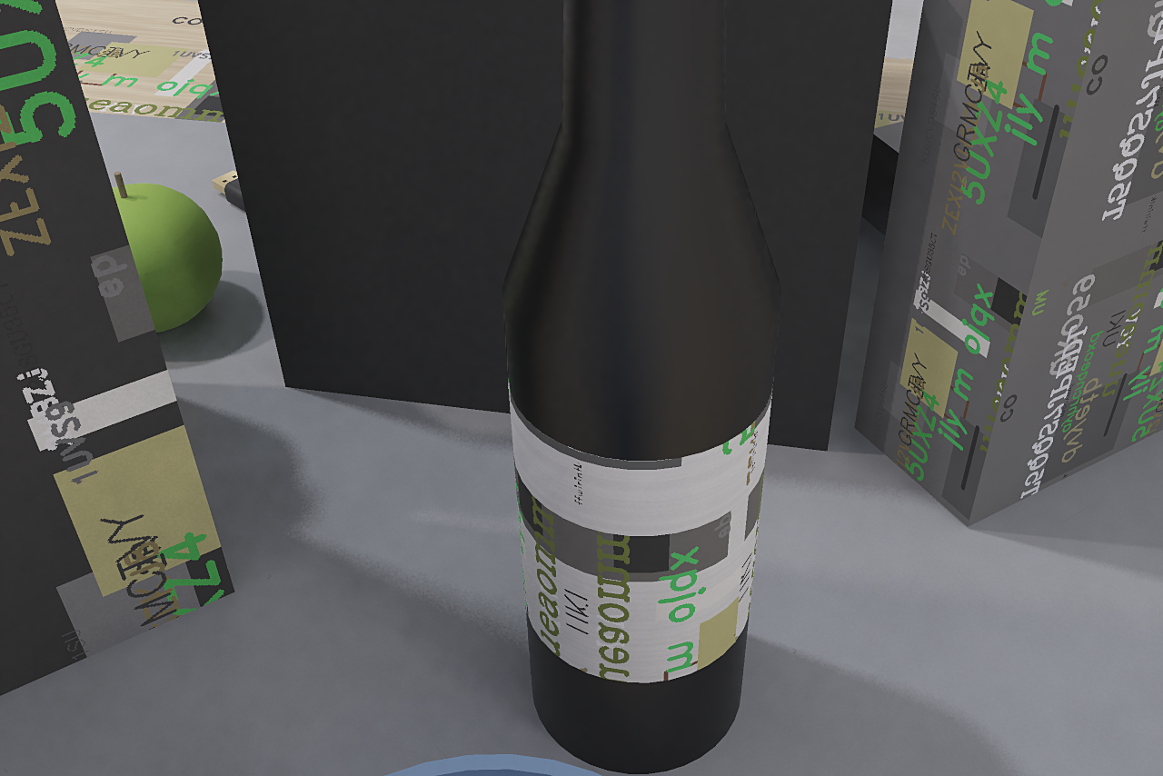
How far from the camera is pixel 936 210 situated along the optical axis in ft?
1.174

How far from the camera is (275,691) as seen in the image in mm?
353

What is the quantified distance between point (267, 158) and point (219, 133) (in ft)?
0.788

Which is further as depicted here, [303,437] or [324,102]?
[303,437]

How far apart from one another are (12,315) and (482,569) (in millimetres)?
159

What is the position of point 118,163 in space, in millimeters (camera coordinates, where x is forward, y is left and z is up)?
(593, 224, 109)

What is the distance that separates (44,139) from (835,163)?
0.210 m

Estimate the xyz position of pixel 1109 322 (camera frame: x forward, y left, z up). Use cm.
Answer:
(36.8, -15.9, 2.0)

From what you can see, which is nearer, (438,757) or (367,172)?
(438,757)

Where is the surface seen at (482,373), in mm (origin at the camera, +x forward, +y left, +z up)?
(434, 35, 5)

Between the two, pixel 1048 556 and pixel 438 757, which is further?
pixel 1048 556

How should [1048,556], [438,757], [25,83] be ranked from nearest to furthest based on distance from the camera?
[25,83] → [438,757] → [1048,556]

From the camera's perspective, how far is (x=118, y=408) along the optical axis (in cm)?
32.2

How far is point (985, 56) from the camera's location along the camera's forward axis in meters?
0.321

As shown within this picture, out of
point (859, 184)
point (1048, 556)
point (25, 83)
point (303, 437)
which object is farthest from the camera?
point (303, 437)

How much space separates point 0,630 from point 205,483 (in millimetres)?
93

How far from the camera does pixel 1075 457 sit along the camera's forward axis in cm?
40.7

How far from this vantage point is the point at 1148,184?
33.7 centimetres

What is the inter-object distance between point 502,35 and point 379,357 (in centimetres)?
13.6

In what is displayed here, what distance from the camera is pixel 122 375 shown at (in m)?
0.318

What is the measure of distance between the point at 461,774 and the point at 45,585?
7.18 inches

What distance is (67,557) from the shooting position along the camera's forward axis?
13.35 inches

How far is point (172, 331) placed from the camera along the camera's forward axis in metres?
0.487
